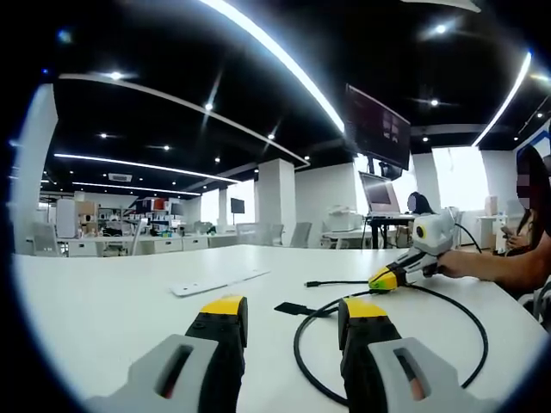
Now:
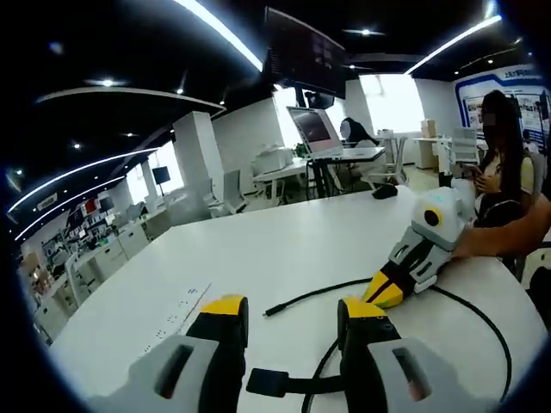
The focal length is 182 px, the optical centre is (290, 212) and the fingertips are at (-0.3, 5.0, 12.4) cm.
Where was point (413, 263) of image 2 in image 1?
[411, 262]
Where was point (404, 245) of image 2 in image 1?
[405, 254]
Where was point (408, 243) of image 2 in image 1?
[409, 253]
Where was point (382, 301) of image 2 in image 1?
[379, 282]
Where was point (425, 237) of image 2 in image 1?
[420, 249]
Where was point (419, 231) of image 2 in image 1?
[417, 246]
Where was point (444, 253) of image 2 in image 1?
[431, 257]
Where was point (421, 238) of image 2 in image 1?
[418, 251]
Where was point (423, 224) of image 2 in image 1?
[417, 238]
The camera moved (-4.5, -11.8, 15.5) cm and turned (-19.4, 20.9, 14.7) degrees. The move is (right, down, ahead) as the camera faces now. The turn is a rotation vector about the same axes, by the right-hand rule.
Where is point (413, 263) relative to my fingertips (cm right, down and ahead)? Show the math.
In image 1: (411, 262)
Lens distortion: significant, but it mostly cancels in the depth
Without the rotation = (411, 262) rotated by (19.4, -20.9, -14.7) degrees = (330, 177)
Shift in y = 177 − 263 = -86 px
Pixels from centre = 177 − 212 = -35 px
Depth = (focal length × move down − pixels from centre × move ahead) ÷ shift = (182 × (-11.8) − (-35) × 15.5) ÷ (-86) = (-2147.6 − (-542.5)) ÷ (-86) = -1605.1 ÷ (-86) = 18.7 cm
Right of the camera ≈ 15.8 cm
Down from the camera ≈ 6.5 cm
Offset = (right, down, depth) − fingertips = (15.8, 6.5, 18.7) − (-0.3, 5.0, 12.4) = (16.1, 1.5, 6.3) cm
Between the fingers? no
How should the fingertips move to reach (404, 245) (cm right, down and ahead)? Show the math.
In image 1: (405, 254)
Lens distortion: too large to triangulate
Estimated depth ≈ 20.9 cm
Right of the camera ≈ 15.4 cm
Down from the camera ≈ 4.5 cm
Offset = (right, down, depth) − fingertips = (15.4, 4.5, 20.9) − (-0.3, 5.0, 12.4) = (15.7, -0.5, 8.5) cm
Between the fingers? no
